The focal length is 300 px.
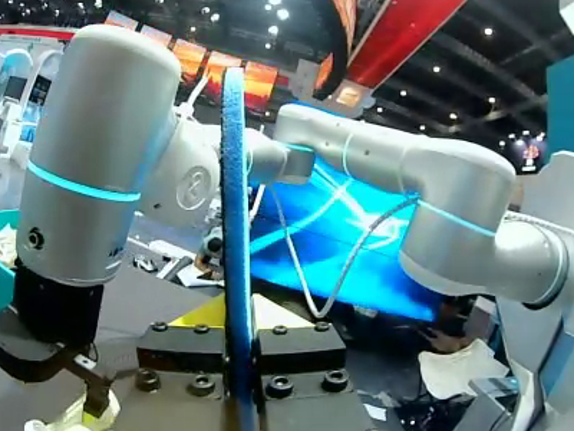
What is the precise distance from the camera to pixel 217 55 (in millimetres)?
6161

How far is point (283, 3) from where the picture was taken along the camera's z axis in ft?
15.178

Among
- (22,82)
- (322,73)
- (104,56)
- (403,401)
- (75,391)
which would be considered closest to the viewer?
(104,56)

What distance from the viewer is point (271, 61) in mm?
6329

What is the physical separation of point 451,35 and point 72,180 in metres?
5.948

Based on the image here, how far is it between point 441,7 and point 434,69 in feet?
7.468

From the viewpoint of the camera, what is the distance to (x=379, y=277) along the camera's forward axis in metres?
2.359

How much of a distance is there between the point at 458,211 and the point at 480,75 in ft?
20.986

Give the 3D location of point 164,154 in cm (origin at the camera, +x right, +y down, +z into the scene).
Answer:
(-10.5, -5.2, 24.3)

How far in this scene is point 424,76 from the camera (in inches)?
220.72

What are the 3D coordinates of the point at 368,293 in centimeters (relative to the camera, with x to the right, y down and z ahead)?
(65.0, 62.7, 231.6)

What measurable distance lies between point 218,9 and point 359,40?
3.000 m

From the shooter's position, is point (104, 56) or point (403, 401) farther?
point (403, 401)

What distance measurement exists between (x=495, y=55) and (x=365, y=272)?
491.7 cm

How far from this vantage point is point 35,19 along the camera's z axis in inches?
186.72

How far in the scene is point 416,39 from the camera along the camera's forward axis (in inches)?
161.59

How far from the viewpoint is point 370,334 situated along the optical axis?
297.4cm

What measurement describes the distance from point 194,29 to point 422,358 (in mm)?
7474

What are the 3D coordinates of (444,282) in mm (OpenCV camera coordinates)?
(194, 85, 334)

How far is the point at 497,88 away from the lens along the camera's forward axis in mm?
4789

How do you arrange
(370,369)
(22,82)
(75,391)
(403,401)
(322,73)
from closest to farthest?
(75,391), (403,401), (370,369), (22,82), (322,73)

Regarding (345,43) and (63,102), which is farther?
(345,43)

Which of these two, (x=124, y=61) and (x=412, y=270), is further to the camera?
(x=412, y=270)
